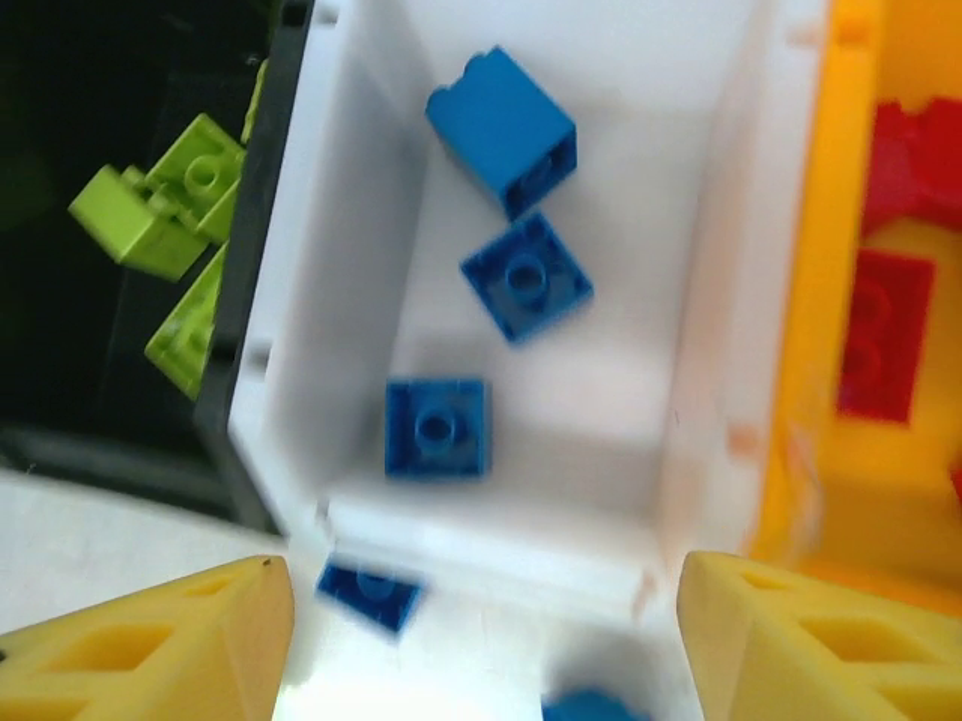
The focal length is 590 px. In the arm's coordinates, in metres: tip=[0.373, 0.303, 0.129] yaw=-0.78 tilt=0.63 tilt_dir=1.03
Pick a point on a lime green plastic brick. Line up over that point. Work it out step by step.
Lime green plastic brick: pixel (178, 346)
Spot straight below the gripper: (527, 526)
Offset right in the image ~ -0.130 m
Offset up in the image ~ 0.061 m
Image right, in the arm's axes = (cos(yaw), sin(yaw)) = (cos(-0.78), sin(-0.78)) = (0.711, -0.703)
Image up, in the arm's axes = (-sin(yaw), cos(yaw)) = (0.703, 0.711)
Move = offset right * image right + offset up * image up = -0.130 * (0.711, -0.703) + 0.061 * (0.703, 0.711) = (-0.050, 0.135) m
Goal = tip + move = (0.373, 0.303) + (-0.050, 0.135) = (0.323, 0.438) m
Length of the move = sqrt((-0.050)**2 + 0.135**2) = 0.144 m
Lined up before the move (within 0.02 m)? 0.144 >= 0.02, so no
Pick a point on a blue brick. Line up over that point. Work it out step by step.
Blue brick: pixel (499, 123)
Spot straight below the gripper: (527, 526)
Offset right in the image ~ -0.005 m
Offset up in the image ~ 0.122 m
Image right, in the arm's axes = (cos(yaw), sin(yaw)) = (cos(-0.78), sin(-0.78)) = (0.711, -0.703)
Image up, in the arm's axes = (-sin(yaw), cos(yaw)) = (0.703, 0.711)
Move = offset right * image right + offset up * image up = -0.005 * (0.711, -0.703) + 0.122 * (0.703, 0.711) = (0.082, 0.090) m
Goal = tip + move = (0.373, 0.303) + (0.082, 0.090) = (0.455, 0.393) m
Length of the move = sqrt(0.082**2 + 0.090**2) = 0.122 m
Lined up before the move (within 0.02 m)? 0.122 >= 0.02, so no
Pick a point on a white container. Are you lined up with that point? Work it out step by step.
White container: pixel (686, 93)
Spot straight below the gripper: (527, 526)
Offset right in the image ~ 0.055 m
Offset up in the image ~ 0.136 m
Image right, in the arm's axes = (cos(yaw), sin(yaw)) = (cos(-0.78), sin(-0.78)) = (0.711, -0.703)
Image up, in the arm's axes = (-sin(yaw), cos(yaw)) = (0.703, 0.711)
Move = offset right * image right + offset up * image up = 0.055 * (0.711, -0.703) + 0.136 * (0.703, 0.711) = (0.135, 0.058) m
Goal = tip + move = (0.373, 0.303) + (0.135, 0.058) = (0.508, 0.361) m
Length of the move = sqrt(0.135**2 + 0.058**2) = 0.147 m
Lined up (within 0.02 m)? 0.147 >= 0.02, so no
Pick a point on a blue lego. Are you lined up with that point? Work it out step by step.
Blue lego: pixel (526, 277)
Spot straight below the gripper: (527, 526)
Offset right in the image ~ 0.001 m
Offset up in the image ~ 0.076 m
Image right, in the arm's axes = (cos(yaw), sin(yaw)) = (cos(-0.78), sin(-0.78)) = (0.711, -0.703)
Image up, in the arm's axes = (-sin(yaw), cos(yaw)) = (0.703, 0.711)
Move = offset right * image right + offset up * image up = 0.001 * (0.711, -0.703) + 0.076 * (0.703, 0.711) = (0.054, 0.053) m
Goal = tip + move = (0.373, 0.303) + (0.054, 0.053) = (0.427, 0.356) m
Length of the move = sqrt(0.054**2 + 0.053**2) = 0.076 m
Lined up (within 0.02 m)? 0.076 >= 0.02, so no
